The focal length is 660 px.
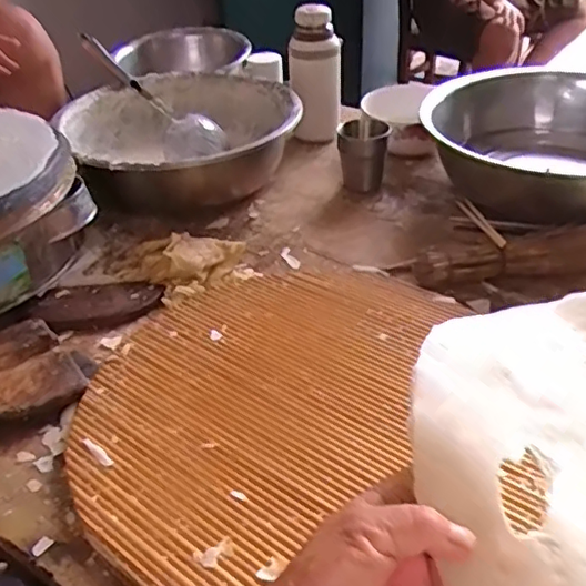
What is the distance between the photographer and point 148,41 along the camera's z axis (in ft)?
4.28

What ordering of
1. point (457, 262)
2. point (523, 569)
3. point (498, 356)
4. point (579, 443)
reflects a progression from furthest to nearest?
point (457, 262)
point (498, 356)
point (579, 443)
point (523, 569)

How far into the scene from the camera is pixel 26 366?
0.67m

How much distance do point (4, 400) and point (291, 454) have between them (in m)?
0.28

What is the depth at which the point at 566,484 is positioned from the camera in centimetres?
34.7

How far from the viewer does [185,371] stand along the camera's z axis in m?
0.64

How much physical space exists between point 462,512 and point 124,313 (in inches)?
20.19

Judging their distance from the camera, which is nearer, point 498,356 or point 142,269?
point 498,356

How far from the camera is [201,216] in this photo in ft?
3.19

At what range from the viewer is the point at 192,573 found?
1.522ft

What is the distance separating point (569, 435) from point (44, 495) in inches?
16.30

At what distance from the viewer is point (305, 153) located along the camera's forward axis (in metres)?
1.11

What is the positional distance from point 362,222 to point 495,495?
23.07 inches

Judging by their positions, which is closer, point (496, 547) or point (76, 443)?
point (496, 547)

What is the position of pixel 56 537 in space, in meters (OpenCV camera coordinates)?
(-0.185, 0.191, 0.509)

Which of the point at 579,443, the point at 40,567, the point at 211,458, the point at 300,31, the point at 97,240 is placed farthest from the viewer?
the point at 300,31

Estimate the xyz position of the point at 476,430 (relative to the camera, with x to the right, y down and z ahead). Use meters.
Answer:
(0.100, 0.075, 0.357)

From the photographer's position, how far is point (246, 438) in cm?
57.2

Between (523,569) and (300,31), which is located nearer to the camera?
(523,569)

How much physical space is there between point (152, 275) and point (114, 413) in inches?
8.83

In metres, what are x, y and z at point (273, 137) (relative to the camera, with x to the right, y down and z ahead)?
(-0.027, -0.214, 0.906)

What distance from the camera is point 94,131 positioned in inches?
41.87

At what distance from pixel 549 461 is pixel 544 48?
252.7 centimetres
